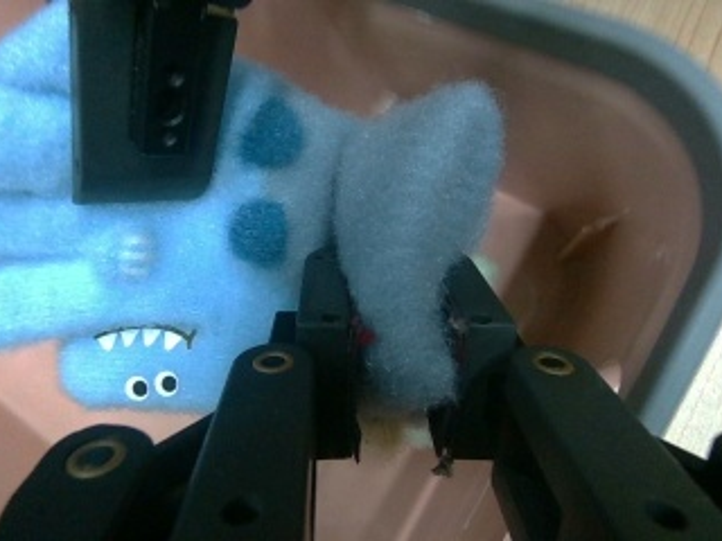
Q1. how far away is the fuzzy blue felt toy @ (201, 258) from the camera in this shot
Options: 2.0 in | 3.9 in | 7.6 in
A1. 3.9 in

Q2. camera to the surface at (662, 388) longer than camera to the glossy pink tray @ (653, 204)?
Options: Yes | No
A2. No

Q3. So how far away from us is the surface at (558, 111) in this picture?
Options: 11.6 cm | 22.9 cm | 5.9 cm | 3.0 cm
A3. 11.6 cm

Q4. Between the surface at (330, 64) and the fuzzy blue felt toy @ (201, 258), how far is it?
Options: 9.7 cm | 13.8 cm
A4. 9.7 cm

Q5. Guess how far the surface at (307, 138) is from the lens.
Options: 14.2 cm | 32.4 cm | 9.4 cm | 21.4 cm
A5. 9.4 cm

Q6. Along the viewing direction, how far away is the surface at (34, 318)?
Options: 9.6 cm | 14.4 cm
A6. 9.6 cm

